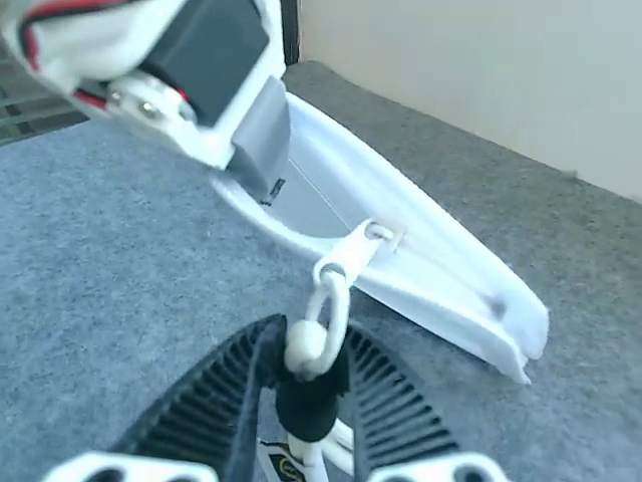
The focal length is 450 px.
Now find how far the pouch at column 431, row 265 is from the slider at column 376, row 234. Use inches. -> Approximately 0.6 inches.
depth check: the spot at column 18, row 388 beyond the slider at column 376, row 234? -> Yes
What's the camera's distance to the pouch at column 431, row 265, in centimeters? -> 11.6 centimeters, roughly.
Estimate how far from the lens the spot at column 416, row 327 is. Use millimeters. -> It's 306 millimeters away.
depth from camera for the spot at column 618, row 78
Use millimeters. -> Its depth is about 395 millimeters.
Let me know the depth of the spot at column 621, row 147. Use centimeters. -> 41.5 centimeters or so.
